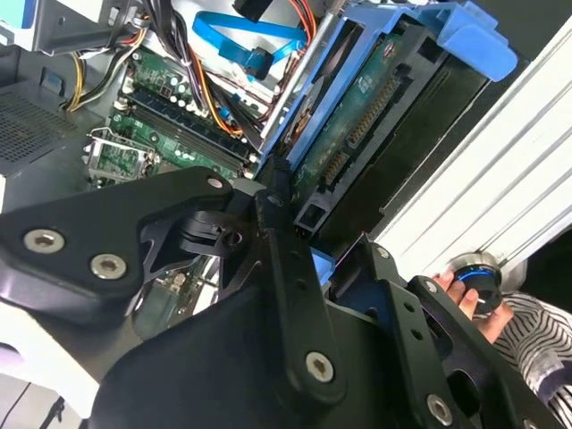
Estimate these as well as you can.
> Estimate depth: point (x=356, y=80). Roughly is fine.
around 13 cm
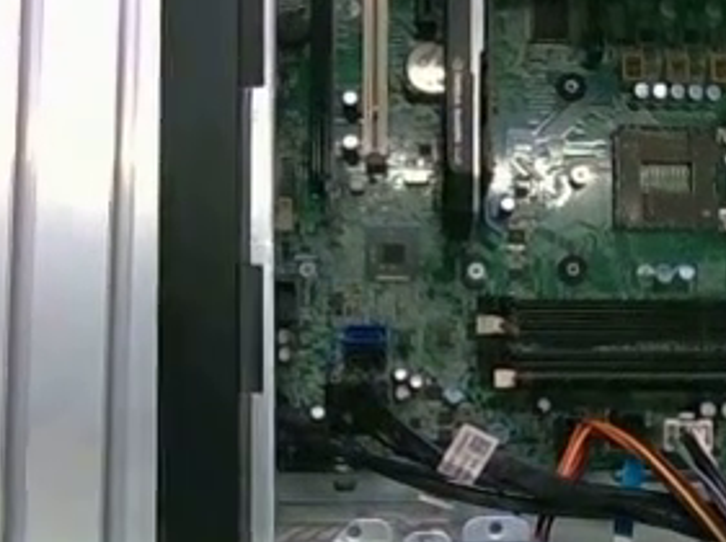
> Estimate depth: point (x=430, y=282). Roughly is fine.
around 41 cm
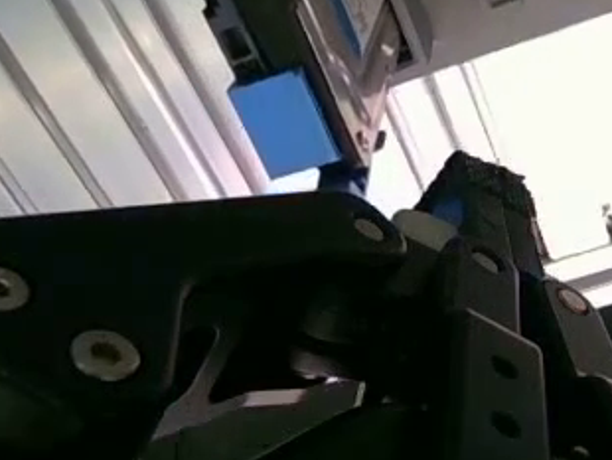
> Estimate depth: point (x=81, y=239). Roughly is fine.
around 9 cm
